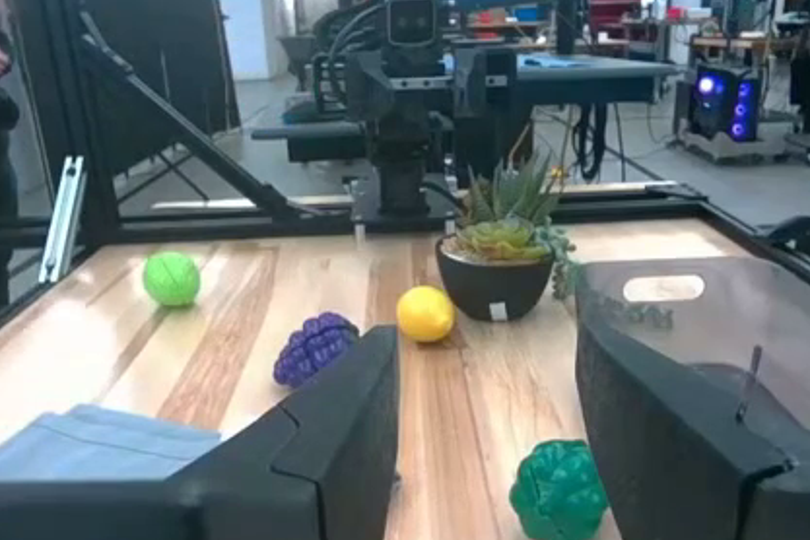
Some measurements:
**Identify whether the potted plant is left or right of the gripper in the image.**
right

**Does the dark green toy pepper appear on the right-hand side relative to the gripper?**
yes

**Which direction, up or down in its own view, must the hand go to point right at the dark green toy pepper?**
down

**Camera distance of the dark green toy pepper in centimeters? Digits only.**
28.8

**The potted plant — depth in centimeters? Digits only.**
50.3

